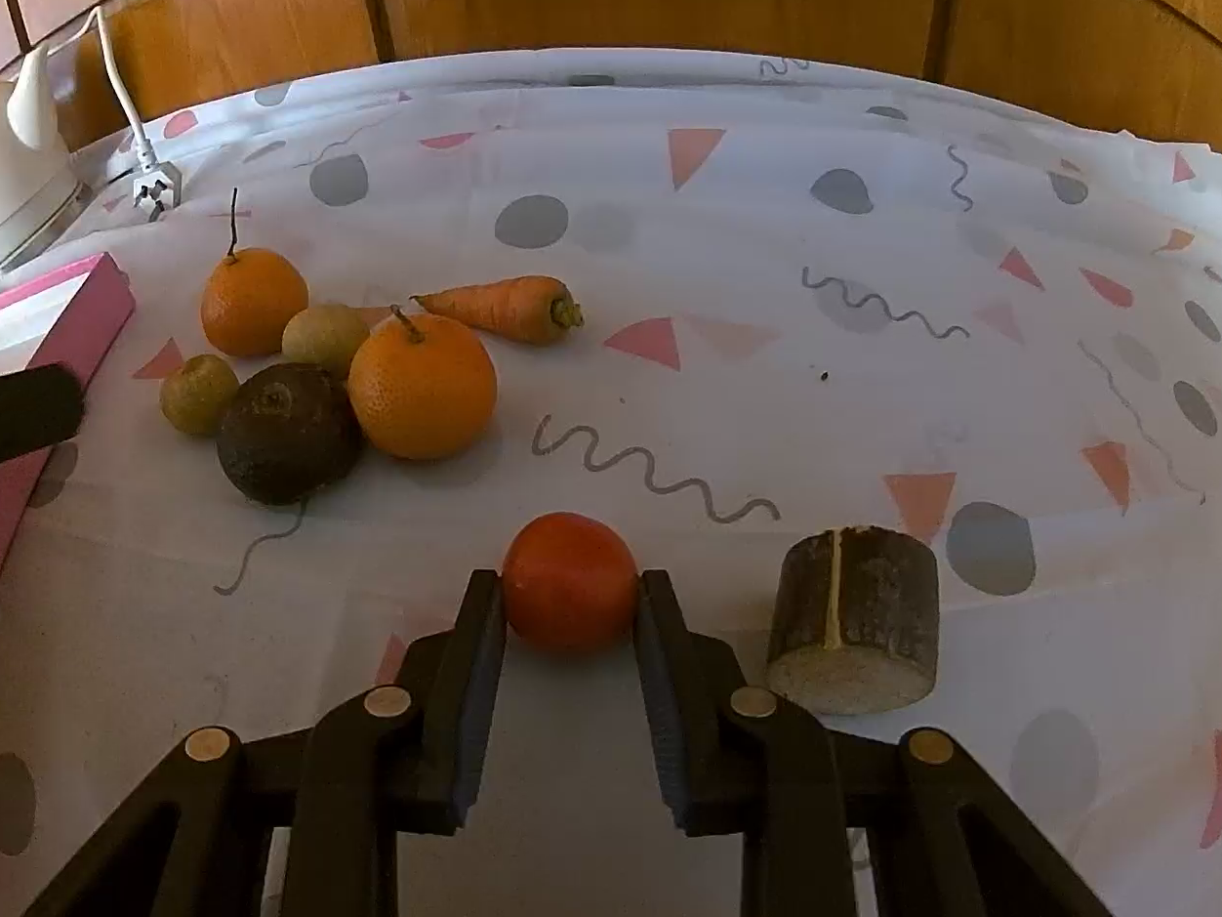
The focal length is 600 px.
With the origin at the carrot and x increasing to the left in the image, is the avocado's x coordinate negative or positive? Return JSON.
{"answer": "positive"}
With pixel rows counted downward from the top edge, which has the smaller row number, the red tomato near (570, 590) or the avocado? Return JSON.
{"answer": "the avocado"}
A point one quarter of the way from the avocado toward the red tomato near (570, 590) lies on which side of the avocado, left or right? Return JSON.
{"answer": "right"}
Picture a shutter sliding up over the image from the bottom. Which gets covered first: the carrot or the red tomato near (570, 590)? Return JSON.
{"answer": "the red tomato"}
